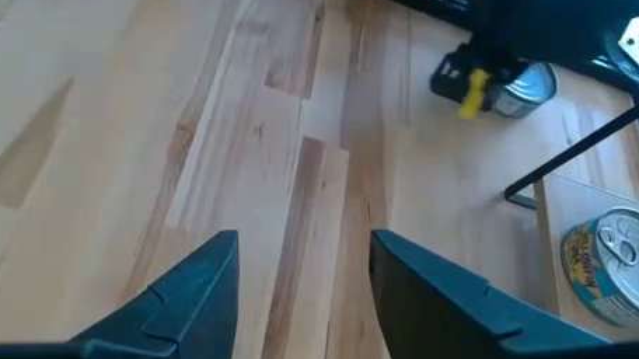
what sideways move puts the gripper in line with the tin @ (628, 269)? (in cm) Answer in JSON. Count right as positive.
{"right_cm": 24.7}
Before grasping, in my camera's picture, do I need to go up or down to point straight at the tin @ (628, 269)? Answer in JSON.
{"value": "down"}
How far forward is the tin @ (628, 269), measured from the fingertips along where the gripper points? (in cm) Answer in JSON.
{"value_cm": 18.2}
